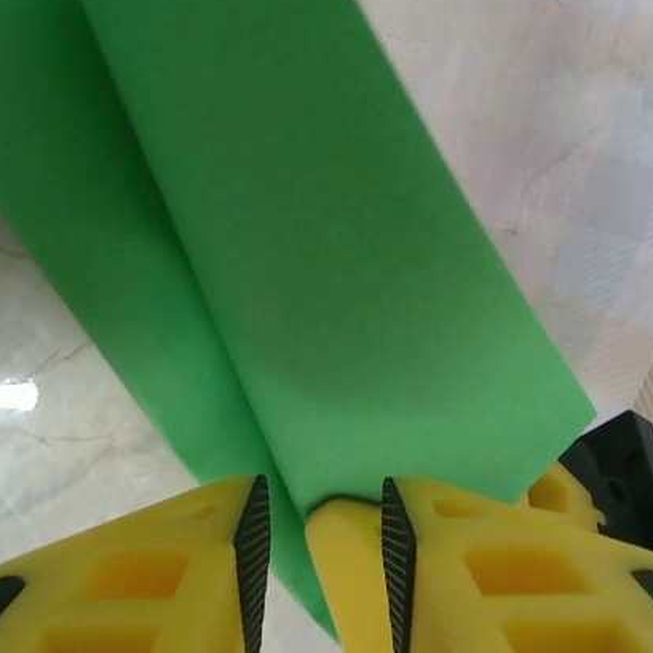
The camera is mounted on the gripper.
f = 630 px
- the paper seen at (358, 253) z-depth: 10 centimetres
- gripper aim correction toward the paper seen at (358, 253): 1 centimetre to the right and 3 centimetres up
